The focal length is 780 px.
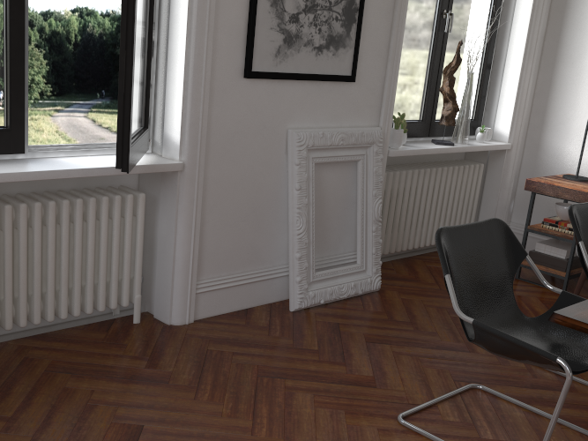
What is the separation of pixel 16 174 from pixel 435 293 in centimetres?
297

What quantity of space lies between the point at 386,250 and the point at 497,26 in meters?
2.04

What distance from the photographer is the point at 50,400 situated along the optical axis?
325 centimetres

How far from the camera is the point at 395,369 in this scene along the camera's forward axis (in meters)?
3.96

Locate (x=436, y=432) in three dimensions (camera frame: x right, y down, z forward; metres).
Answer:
(0.61, 0.91, 3.35)

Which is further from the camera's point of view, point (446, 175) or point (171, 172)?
point (446, 175)

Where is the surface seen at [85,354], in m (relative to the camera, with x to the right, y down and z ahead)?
(-1.02, 0.65, 3.75)

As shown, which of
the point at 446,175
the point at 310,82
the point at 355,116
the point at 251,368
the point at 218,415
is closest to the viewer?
the point at 218,415

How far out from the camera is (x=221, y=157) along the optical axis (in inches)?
166

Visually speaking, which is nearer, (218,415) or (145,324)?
(218,415)

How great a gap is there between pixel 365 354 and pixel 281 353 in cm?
46

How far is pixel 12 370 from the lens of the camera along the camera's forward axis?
349 centimetres

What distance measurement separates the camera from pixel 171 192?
409cm

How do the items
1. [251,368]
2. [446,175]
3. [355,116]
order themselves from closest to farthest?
[251,368] < [355,116] < [446,175]

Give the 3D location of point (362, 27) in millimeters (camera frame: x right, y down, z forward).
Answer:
(409, -1150, 4777)

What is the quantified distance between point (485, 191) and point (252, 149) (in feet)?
9.18

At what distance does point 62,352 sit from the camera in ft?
12.3

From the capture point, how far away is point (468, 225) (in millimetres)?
3422

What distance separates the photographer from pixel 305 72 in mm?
4493

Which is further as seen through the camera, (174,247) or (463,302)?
(174,247)

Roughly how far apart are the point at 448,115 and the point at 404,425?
294cm

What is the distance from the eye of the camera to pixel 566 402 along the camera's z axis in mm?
3792

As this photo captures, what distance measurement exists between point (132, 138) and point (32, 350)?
114 centimetres
